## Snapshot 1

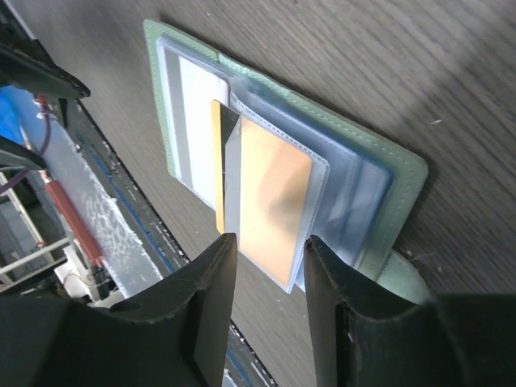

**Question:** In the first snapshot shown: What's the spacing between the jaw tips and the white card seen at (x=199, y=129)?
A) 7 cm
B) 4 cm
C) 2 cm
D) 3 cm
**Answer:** A) 7 cm

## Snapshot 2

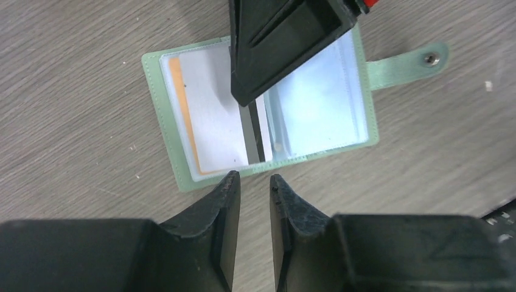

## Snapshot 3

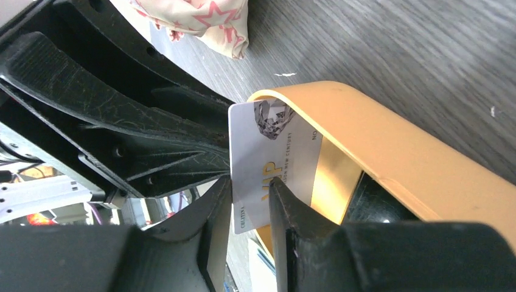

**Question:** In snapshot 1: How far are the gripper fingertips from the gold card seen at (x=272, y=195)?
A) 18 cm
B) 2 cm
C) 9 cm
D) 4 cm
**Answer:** B) 2 cm

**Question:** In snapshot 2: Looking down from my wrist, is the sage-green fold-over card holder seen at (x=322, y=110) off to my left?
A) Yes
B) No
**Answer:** B) No

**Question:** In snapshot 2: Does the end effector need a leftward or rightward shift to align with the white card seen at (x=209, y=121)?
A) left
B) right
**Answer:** A) left

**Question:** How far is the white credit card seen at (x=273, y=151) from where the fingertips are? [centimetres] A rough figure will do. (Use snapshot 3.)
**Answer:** 3 cm.

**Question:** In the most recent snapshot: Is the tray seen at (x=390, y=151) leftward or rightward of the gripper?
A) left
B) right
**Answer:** B) right

